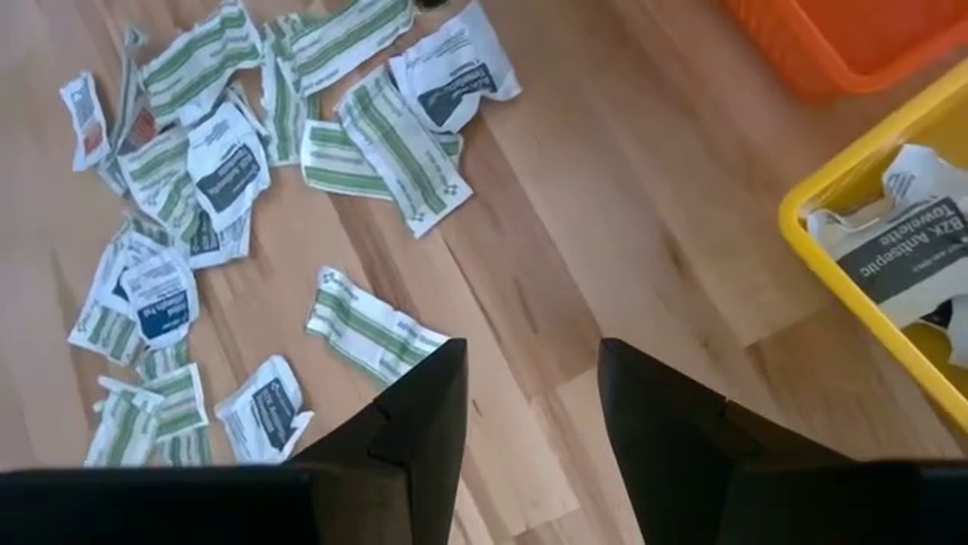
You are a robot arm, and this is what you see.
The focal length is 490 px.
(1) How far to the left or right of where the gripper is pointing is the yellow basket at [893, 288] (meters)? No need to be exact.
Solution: Right: 0.12 meters.
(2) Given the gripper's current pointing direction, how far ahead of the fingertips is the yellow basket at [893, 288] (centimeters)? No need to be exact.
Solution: 5 centimeters.
